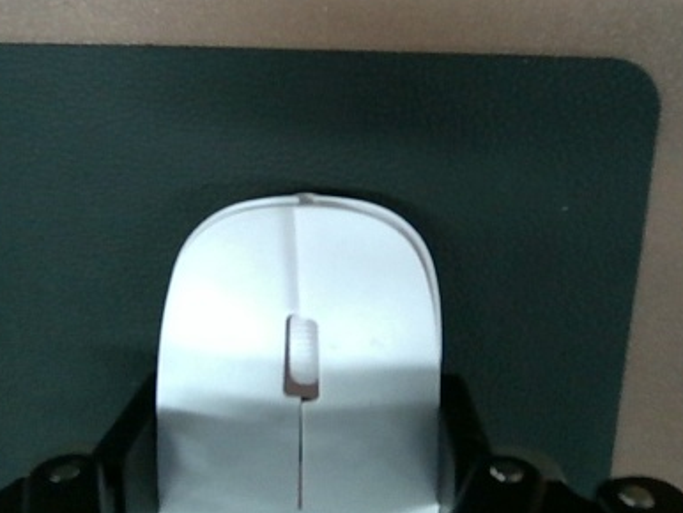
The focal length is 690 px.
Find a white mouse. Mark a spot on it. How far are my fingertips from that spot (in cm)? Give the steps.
Where the fingertips would meet: pixel (304, 431), depth ≈ 16.4 cm
White mouse: pixel (299, 354), depth ≈ 13.1 cm
Ahead = object depth - fingertip depth = 13.1 - 16.4 = -3.3 cm
Right of the fingertips ≈ 0.1 cm
Down from the fingertips ≈ -2.7 cm
Distance = sqrt(ahead^2 + right^2 + down^2) = sqrt((-3.3)^2 + 0.1^2 + (-2.7)^2) = 4.3 cm
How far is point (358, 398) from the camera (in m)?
0.132
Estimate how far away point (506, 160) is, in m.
0.148
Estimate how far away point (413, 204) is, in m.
0.150
